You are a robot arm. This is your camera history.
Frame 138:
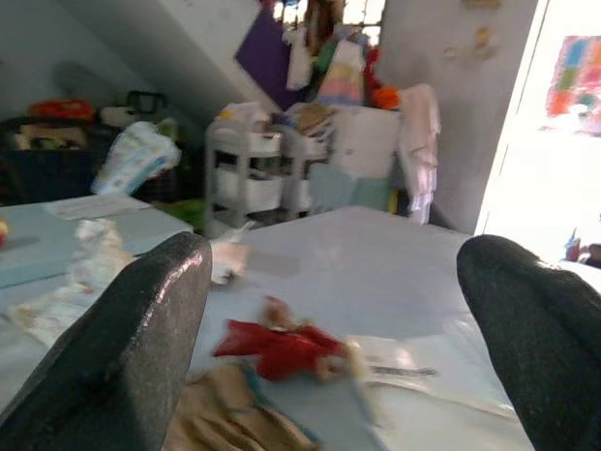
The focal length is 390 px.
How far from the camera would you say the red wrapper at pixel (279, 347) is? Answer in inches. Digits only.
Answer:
10.8
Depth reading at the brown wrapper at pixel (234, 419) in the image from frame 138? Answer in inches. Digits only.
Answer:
8.8
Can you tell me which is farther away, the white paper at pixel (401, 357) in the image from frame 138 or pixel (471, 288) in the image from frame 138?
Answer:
white paper at pixel (401, 357) in the image from frame 138
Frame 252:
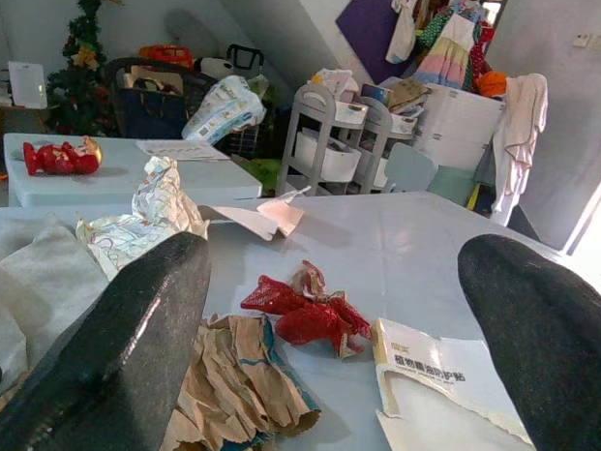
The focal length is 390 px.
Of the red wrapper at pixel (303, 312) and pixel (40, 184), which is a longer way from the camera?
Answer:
pixel (40, 184)
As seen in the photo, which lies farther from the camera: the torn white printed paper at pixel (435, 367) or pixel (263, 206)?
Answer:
pixel (263, 206)
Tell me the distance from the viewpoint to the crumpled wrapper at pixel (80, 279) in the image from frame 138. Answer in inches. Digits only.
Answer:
13.2
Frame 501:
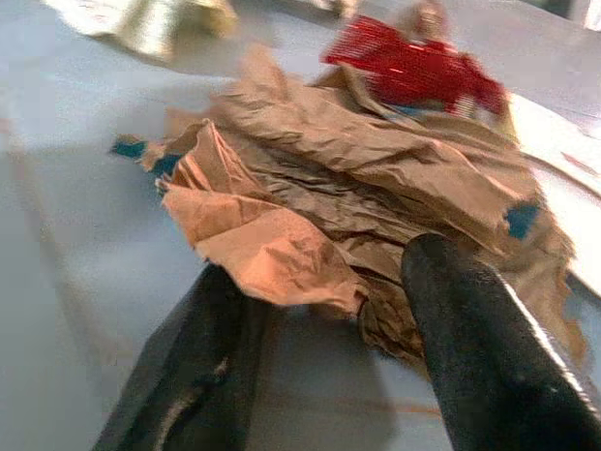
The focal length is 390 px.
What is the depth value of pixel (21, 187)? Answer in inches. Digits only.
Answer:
4.2
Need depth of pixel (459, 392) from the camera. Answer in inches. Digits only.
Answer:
2.6
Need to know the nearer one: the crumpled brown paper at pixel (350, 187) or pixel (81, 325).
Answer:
pixel (81, 325)
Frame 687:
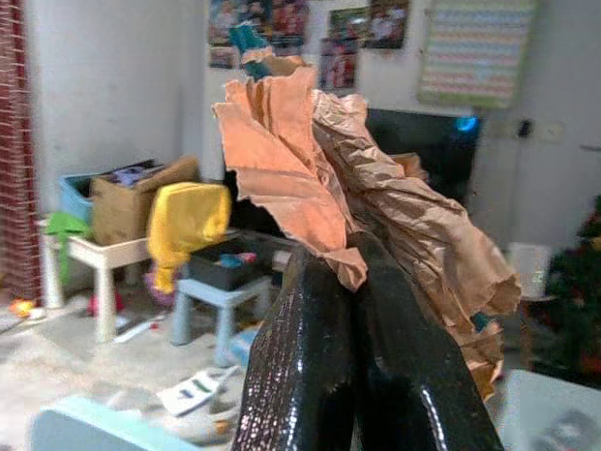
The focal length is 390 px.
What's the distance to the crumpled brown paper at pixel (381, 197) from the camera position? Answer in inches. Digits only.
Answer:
4.5
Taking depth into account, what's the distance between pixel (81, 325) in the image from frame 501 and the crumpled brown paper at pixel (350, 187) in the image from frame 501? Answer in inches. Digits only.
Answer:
3.0
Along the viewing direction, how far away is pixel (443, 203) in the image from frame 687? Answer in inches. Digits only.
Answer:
4.2
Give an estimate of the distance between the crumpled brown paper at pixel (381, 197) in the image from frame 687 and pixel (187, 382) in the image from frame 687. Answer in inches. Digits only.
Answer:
52.7
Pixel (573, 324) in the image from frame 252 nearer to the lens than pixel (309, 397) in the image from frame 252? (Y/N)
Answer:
Y.
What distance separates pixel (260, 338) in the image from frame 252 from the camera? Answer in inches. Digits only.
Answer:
10.4
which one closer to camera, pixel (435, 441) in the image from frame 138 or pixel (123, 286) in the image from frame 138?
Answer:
pixel (123, 286) in the image from frame 138
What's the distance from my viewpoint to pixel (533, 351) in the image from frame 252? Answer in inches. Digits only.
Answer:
2.9
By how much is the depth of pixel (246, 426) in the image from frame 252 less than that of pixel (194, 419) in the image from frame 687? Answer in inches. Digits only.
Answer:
38.0
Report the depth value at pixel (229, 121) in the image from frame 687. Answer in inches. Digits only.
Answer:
3.6
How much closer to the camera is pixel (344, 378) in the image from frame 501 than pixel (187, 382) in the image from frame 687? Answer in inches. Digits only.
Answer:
46.6
